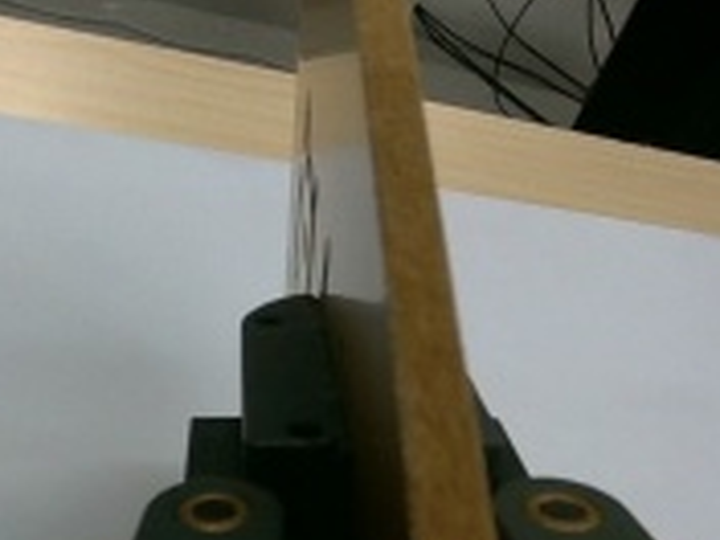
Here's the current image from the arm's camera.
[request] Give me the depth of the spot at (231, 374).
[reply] 24.3 cm
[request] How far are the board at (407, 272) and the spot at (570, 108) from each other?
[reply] 214.5 cm
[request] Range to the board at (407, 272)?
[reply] 6.9 cm
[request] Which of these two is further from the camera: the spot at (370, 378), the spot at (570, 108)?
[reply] The spot at (570, 108)
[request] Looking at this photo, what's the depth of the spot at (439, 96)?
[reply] 192.5 cm
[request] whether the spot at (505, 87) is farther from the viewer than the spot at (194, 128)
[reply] Yes
